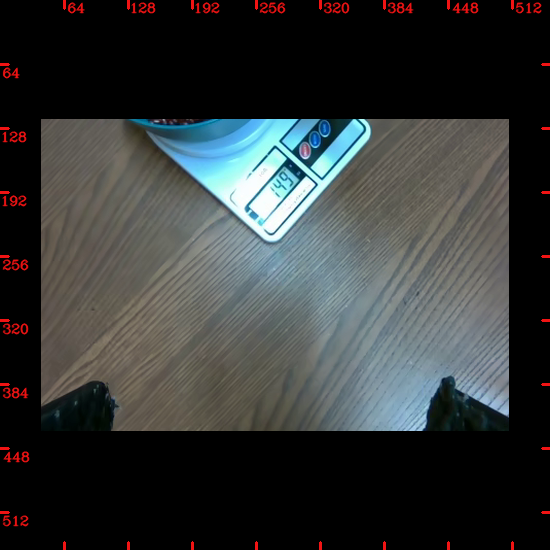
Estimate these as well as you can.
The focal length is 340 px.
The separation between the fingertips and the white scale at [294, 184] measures 0.262 meters.
